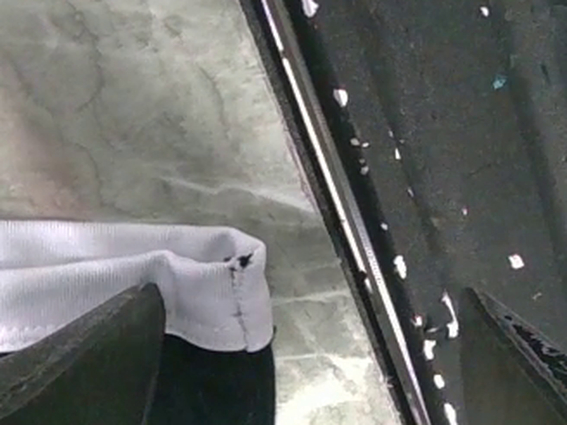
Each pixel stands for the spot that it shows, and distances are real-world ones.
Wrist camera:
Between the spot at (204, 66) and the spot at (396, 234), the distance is 2.2 inches.
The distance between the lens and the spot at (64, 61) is 5.6 inches.
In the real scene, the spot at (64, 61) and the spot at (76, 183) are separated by 0.9 inches, point to point.
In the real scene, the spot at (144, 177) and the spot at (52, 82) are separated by 1.0 inches, point to point.
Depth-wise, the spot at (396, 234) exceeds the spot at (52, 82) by 0.9 inches.
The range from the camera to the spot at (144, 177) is 5.9 inches.
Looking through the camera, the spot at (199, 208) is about 6.1 inches away.
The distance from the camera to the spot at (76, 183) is 5.8 inches.
